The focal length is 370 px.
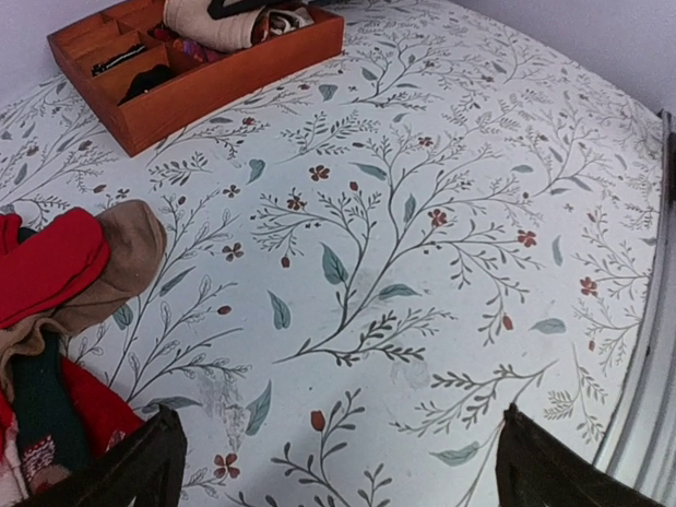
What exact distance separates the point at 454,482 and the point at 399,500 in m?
0.031

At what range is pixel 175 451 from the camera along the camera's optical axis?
0.088 metres

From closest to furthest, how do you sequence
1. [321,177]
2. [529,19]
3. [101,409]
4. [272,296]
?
[101,409]
[272,296]
[321,177]
[529,19]

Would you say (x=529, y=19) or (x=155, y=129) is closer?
(x=155, y=129)

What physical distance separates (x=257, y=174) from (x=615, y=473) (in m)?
0.332

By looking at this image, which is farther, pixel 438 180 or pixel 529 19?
pixel 529 19

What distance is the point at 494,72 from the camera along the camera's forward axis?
415 millimetres

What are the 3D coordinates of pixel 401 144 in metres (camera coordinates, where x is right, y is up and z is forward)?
(0.055, 0.093, 0.309)

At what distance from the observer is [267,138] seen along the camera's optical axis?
0.303 m

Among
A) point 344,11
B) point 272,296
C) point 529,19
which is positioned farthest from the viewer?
point 529,19

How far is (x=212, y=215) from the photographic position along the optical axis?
0.830ft

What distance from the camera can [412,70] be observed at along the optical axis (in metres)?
0.391

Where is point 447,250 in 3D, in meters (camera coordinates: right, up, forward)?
(0.075, 0.002, 0.249)

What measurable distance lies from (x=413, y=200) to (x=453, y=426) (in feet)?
0.531

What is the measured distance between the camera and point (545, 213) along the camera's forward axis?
0.910 ft

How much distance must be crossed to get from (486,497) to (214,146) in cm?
31.7

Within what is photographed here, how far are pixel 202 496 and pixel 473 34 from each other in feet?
2.105

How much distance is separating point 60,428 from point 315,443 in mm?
137

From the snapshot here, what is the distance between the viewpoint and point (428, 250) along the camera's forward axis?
24.8 centimetres

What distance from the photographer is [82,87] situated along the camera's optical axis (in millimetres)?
309

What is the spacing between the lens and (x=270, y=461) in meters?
0.168

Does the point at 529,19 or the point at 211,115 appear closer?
the point at 211,115

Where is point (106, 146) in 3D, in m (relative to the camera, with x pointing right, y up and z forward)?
(-0.215, 0.098, 0.291)
